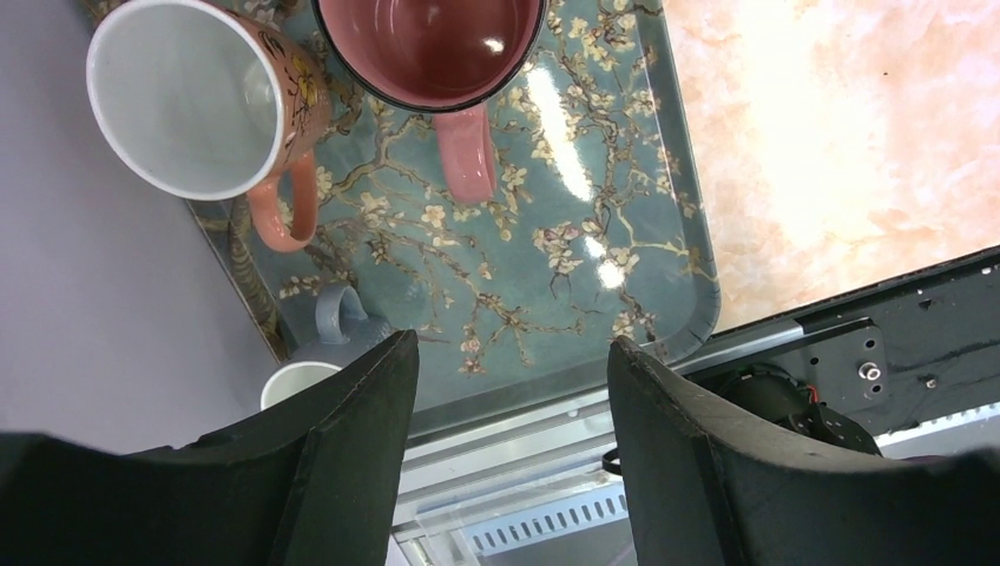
With respect to the fingers, the floral tray near [589, 235] is located on the right.
The pink mug near [431, 47] is positioned to the gripper's left.
Of the orange mug near [195, 99] and the grey mug near [321, 348], the one the claw is nearest to is the grey mug.
